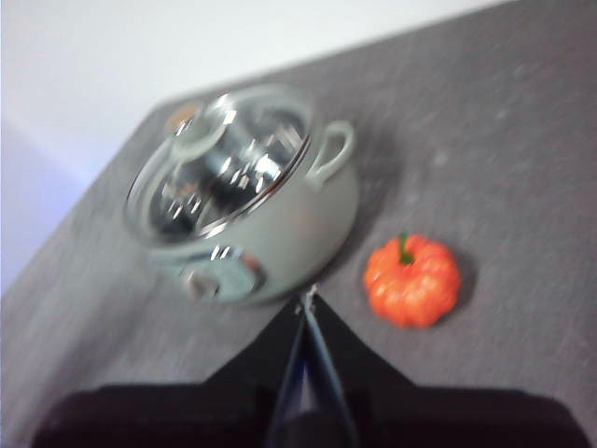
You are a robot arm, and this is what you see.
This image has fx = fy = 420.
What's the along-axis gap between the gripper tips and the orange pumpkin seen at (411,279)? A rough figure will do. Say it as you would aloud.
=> nineteen centimetres
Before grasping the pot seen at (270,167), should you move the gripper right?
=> no
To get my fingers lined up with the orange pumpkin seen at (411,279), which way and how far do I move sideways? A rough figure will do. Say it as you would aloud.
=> nine centimetres right
